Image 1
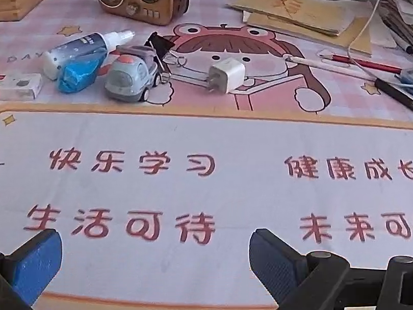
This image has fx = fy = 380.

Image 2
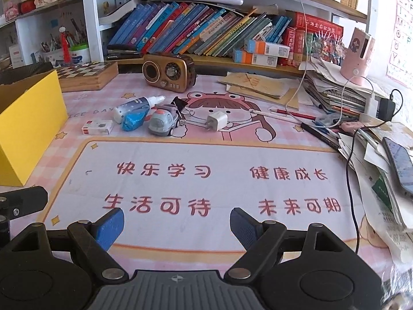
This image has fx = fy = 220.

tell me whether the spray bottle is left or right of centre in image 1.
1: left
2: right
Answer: 1
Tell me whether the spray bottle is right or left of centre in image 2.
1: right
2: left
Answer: 2
